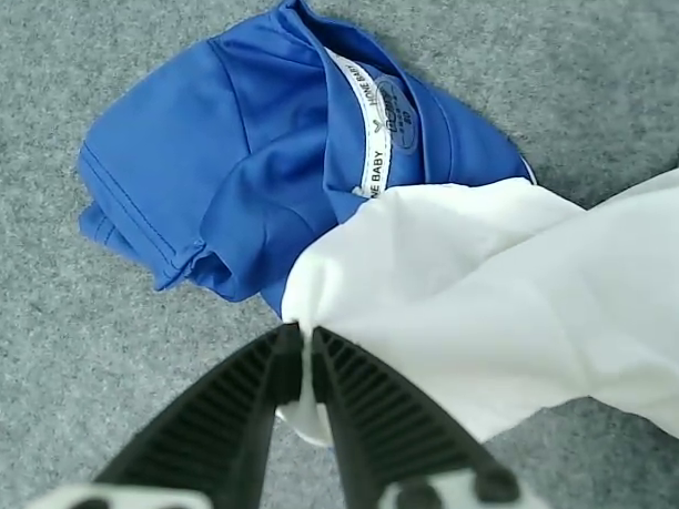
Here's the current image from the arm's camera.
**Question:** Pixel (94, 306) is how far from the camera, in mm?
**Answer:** 275 mm.

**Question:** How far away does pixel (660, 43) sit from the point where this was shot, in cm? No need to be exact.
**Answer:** 25 cm.

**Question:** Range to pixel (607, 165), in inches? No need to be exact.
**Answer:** 10 in.

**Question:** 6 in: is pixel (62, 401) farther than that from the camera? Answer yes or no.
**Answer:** Yes.

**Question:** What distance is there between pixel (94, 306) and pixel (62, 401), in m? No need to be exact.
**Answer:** 0.05 m.

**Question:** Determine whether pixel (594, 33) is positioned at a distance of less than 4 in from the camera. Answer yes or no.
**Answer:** No.

